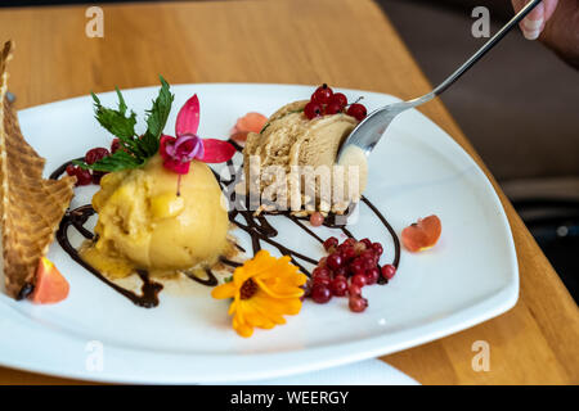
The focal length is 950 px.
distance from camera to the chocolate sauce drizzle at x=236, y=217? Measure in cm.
44.3 cm
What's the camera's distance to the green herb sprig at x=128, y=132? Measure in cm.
40.7 cm
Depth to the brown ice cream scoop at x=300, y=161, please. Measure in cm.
44.9 cm
